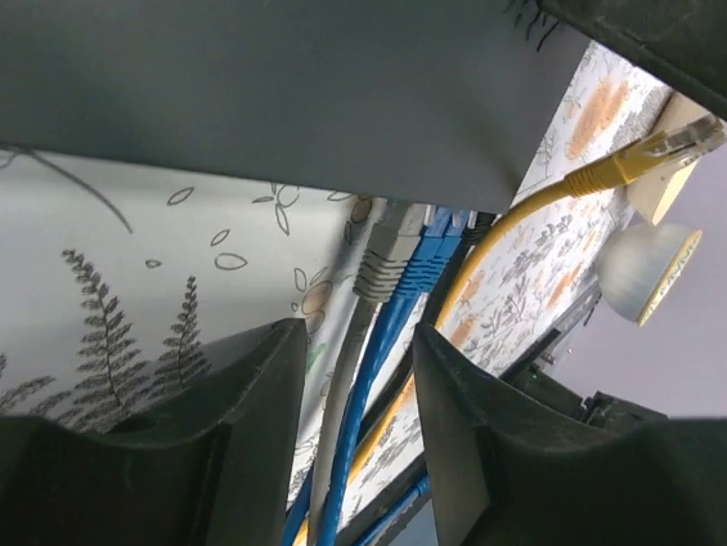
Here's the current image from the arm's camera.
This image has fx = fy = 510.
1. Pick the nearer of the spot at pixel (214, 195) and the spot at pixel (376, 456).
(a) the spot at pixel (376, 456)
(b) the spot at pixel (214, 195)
b
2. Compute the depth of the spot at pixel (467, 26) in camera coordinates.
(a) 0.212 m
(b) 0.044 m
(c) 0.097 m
c
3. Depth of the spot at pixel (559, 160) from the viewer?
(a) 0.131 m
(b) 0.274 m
b
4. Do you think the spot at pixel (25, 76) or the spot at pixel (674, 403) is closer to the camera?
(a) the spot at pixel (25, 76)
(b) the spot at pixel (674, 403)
a
